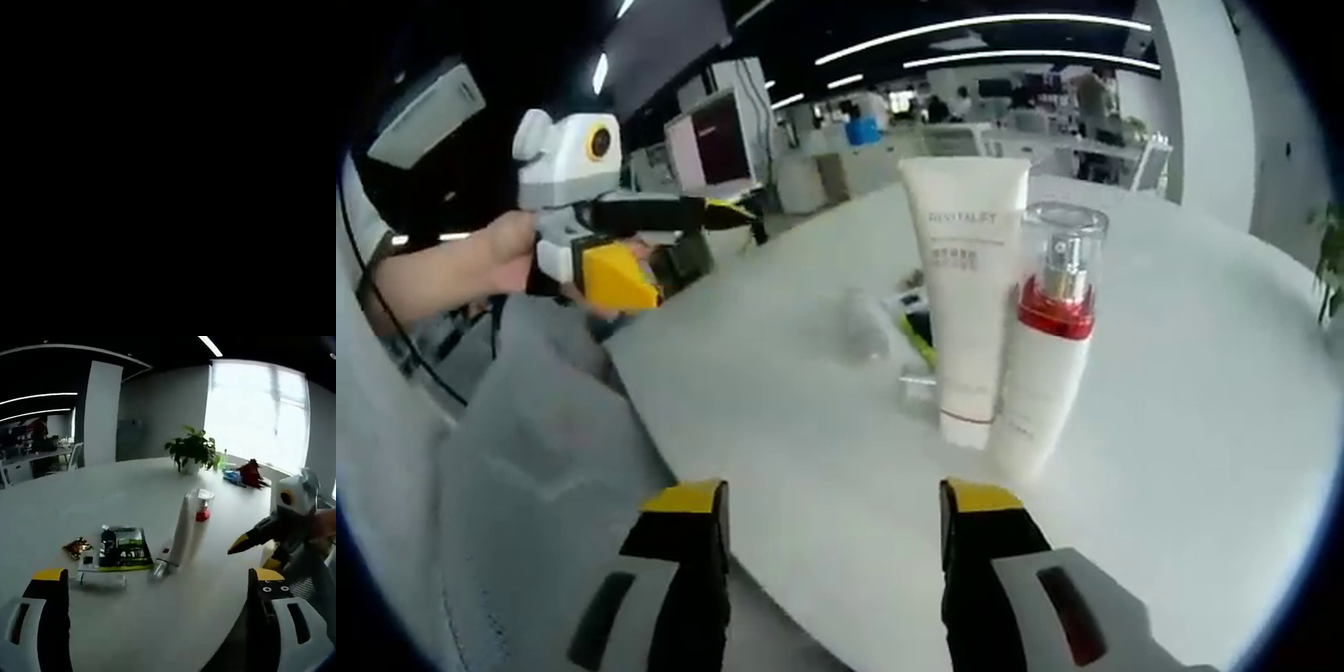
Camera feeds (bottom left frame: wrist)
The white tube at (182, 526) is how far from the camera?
9.1 in
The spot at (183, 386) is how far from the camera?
86.2 in
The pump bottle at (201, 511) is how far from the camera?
10.7 in
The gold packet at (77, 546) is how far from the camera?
12.2 in
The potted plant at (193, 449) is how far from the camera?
37.1 in
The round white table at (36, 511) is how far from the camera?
15.7 in
